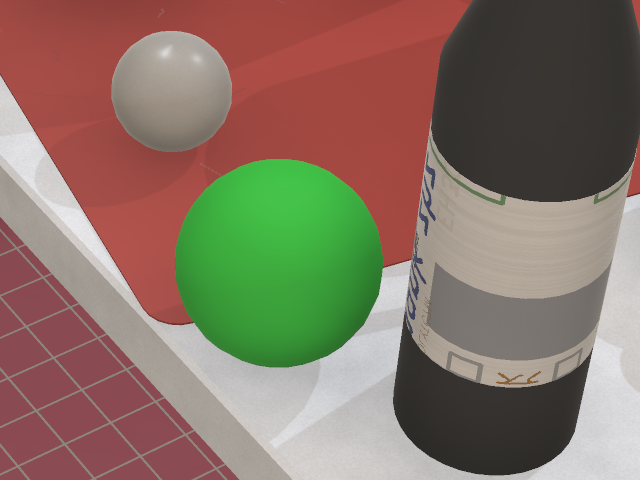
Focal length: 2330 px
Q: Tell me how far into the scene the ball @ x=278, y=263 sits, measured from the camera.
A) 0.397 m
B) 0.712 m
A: B
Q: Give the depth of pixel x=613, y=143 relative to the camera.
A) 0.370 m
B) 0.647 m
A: B
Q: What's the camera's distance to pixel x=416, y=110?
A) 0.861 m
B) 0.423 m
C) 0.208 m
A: A
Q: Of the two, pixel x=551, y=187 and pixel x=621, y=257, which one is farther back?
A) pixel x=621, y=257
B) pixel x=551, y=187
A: A
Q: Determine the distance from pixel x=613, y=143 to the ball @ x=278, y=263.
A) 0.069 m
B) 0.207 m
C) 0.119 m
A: C
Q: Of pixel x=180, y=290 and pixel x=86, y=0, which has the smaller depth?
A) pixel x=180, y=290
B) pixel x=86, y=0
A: A
